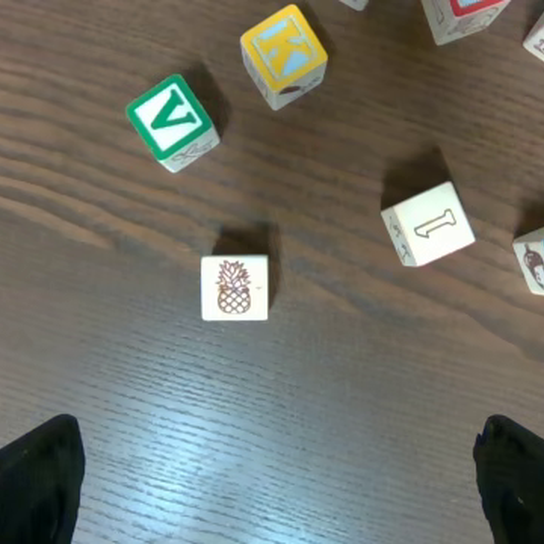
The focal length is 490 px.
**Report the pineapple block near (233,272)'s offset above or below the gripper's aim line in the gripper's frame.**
2.6 cm down

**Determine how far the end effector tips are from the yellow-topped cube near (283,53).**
18.1 cm

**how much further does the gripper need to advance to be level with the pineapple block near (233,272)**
12.9 cm

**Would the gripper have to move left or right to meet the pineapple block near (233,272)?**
Left

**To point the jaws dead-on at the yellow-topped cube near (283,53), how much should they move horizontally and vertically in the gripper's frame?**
0.4 cm to the right, 6.4 cm up

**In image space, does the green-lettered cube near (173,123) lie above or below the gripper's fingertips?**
Above

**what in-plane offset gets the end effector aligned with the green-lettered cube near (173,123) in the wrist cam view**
4.5 cm to the left, 3.6 cm up

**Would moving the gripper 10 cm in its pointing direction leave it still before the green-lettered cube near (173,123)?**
Yes

